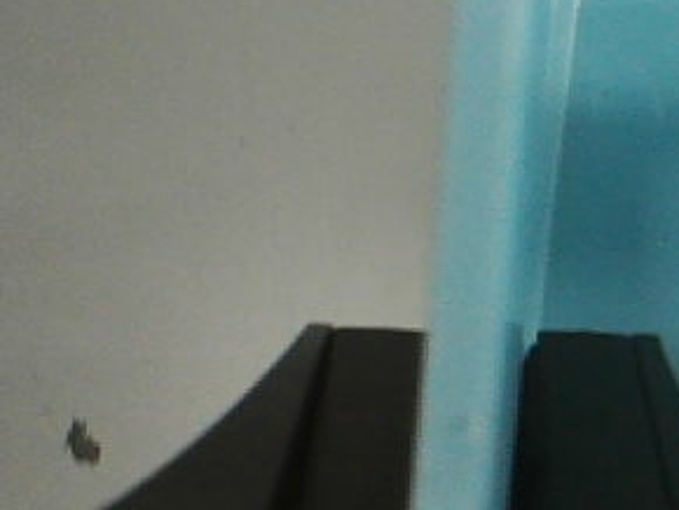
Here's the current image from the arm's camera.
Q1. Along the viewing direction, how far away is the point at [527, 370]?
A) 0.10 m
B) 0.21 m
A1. A)

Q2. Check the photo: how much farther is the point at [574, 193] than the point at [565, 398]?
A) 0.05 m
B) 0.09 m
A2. B)

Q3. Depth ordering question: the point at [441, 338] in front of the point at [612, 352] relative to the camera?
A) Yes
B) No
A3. A)

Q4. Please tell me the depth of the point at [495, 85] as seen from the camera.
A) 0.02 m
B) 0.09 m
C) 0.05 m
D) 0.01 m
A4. B)

